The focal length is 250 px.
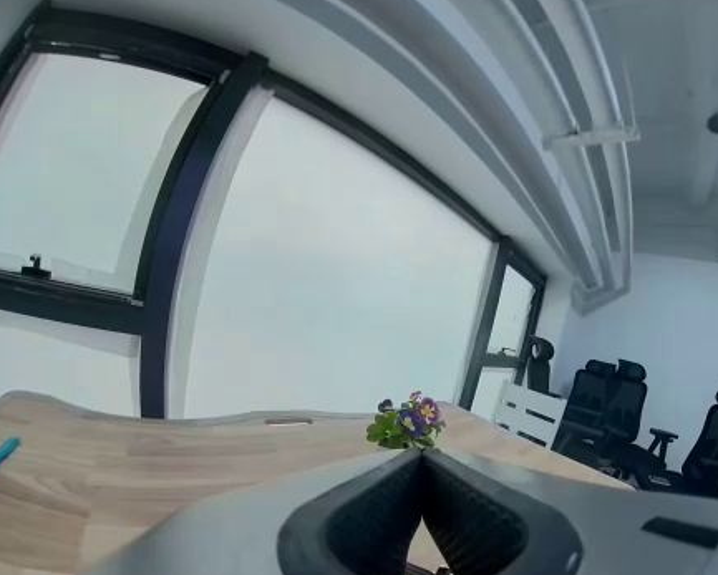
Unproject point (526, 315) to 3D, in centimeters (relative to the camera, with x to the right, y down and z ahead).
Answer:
(152.5, 22.1, 195.4)

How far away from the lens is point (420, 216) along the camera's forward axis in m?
1.25

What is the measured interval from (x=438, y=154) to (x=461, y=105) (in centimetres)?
23.2

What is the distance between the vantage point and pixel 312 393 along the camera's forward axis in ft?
3.38

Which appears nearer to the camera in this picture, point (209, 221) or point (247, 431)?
point (247, 431)

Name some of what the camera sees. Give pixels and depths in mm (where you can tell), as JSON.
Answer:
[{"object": "flower pot", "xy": [405, 421], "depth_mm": 410}, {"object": "big dark-framed window", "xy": [327, 272]}, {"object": "pale wooden table", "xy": [128, 463]}]

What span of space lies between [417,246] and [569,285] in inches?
66.40

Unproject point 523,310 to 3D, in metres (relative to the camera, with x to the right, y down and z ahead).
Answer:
(1.440, 0.169, 1.899)

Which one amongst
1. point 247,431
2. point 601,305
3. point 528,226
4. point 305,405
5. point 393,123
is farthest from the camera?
point 601,305

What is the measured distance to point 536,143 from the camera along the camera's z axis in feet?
3.11

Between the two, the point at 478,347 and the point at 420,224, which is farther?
the point at 478,347

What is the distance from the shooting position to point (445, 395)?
147.2cm

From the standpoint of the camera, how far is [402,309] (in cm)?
123.9

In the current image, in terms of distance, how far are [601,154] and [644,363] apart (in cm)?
226.6

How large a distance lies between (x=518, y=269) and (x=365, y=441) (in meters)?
1.78

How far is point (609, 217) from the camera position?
2.21 metres

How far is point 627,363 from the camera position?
1.30m

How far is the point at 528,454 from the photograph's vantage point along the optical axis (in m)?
0.52
